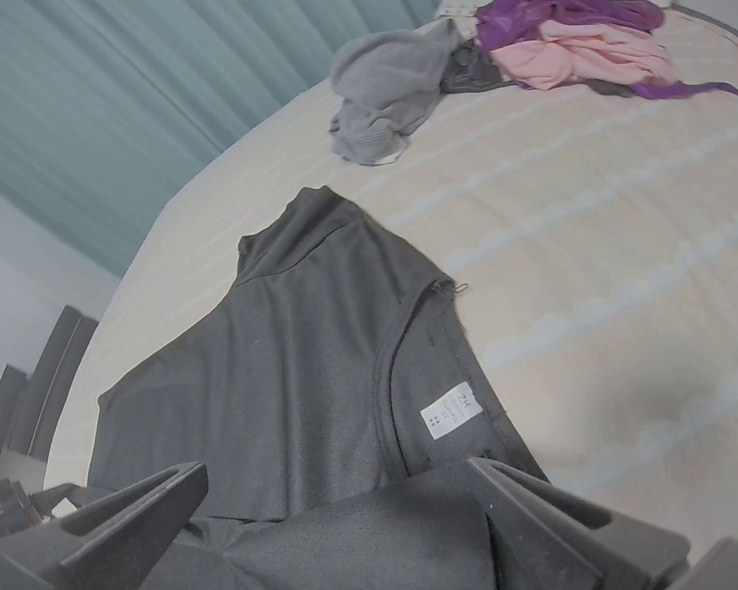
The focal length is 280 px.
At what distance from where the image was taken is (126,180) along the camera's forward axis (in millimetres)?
1361

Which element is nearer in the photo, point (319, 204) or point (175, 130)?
point (319, 204)

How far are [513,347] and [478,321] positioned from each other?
0.092 feet

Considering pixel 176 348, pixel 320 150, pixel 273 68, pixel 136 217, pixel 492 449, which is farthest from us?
pixel 136 217

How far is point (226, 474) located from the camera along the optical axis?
0.18 meters

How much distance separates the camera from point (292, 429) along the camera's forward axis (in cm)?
17.8

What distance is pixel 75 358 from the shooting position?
1.35 m

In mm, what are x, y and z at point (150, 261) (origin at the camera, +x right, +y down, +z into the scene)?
(-663, -121, 713)

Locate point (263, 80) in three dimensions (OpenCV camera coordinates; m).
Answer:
(-0.481, -1.081, 1.165)

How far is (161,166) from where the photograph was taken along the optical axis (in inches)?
53.59

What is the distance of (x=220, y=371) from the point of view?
25.1 cm

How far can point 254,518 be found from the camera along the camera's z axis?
0.485ft

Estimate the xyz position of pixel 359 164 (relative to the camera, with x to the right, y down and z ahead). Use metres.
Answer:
(-0.009, -0.168, 0.352)

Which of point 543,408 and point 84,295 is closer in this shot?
point 543,408

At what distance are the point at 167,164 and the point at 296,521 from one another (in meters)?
1.92

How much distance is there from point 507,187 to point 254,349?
263 mm

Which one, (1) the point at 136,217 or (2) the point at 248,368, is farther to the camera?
(1) the point at 136,217

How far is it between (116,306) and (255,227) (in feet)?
2.27

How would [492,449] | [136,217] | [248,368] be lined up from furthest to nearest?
[136,217], [248,368], [492,449]

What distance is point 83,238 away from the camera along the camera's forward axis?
5.189 ft

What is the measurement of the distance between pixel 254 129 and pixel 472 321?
1274mm

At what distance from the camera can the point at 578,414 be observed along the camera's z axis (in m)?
0.12

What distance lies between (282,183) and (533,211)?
39.2 cm
